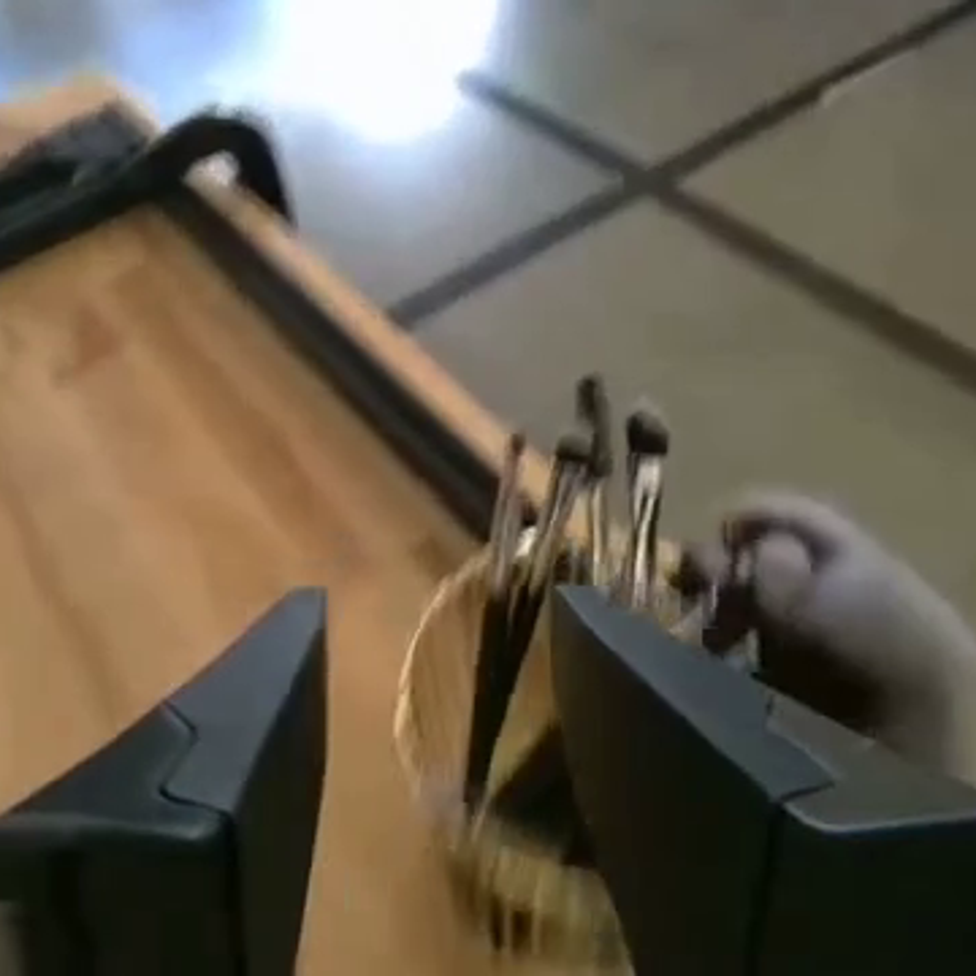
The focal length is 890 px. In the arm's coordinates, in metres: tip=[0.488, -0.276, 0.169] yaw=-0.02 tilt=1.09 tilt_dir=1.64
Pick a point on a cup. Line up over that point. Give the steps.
Cup: pixel (519, 774)
Spot straight below the gripper: (505, 876)
Error right in the picture ≈ 0.006 m
Error up in the picture ≈ 0.014 m
Picture right, in the arm's axes = (cos(yaw), sin(yaw)) = (cos(-0.02), sin(-0.02)) = (1.000, -0.020)
Picture up, in the arm's axes = (-sin(yaw), cos(yaw)) = (0.020, 1.000)
Move = error right × picture right + error up × picture up = 0.006 × (1.000, -0.020) + 0.014 × (0.020, 1.000) = (0.006, 0.014) m
New position = tip + move = (0.488, -0.276) + (0.006, 0.014) = (0.494, -0.262) m
Length of the move = √(0.006² + 0.014²) = 0.015 m
Lined up before moving (within 0.02 m)? 0.015 < 0.02, so yes
